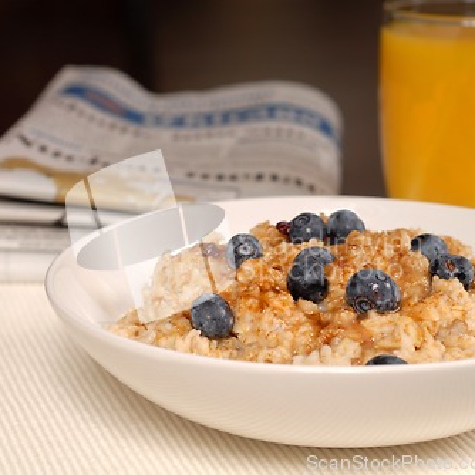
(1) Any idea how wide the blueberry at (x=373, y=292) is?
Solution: approx. 1.5 cm
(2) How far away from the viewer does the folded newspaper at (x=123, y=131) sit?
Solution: approx. 70.6 cm
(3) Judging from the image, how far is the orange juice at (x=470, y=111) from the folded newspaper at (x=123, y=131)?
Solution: approx. 18.3 cm
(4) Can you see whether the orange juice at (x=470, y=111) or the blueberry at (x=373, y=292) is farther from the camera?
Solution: the orange juice
